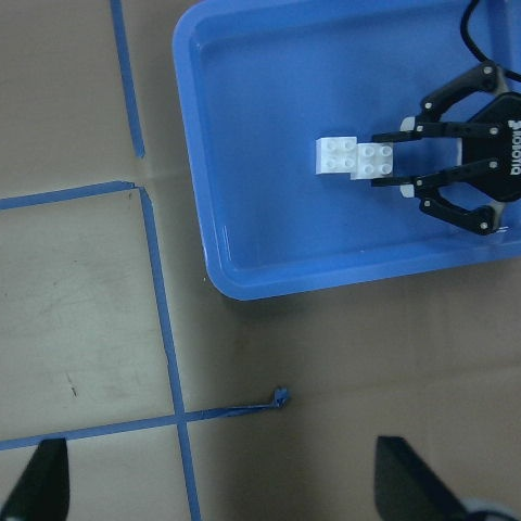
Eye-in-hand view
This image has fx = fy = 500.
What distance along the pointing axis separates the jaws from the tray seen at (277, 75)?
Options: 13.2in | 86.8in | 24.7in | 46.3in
13.2in
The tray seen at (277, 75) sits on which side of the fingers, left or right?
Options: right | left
right
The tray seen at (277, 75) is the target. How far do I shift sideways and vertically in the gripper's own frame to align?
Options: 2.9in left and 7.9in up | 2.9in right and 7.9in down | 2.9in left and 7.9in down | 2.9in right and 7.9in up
2.9in right and 7.9in up
